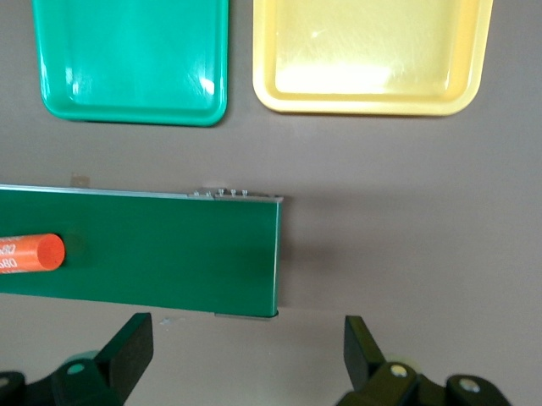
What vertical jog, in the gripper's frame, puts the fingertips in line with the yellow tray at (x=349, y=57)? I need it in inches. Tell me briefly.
The gripper should go 8.4 inches up.
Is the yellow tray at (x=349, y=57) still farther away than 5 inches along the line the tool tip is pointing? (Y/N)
Y
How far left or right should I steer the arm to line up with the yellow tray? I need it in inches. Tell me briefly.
Estimate: 4.3 inches right.
